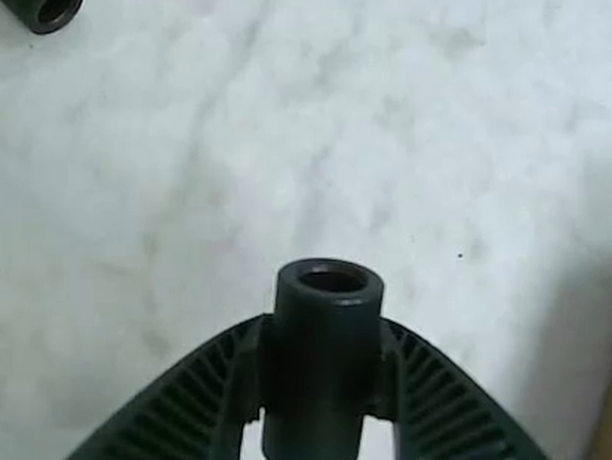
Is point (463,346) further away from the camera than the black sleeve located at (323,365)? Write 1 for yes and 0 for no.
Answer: 1
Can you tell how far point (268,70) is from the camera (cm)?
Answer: About 19.6 centimeters.
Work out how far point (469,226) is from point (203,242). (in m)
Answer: About 0.076 meters.
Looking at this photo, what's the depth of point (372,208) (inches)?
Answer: About 7.4 inches.
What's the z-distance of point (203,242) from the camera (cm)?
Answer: About 17.8 centimeters.
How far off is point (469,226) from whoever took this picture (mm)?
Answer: About 192 millimeters.
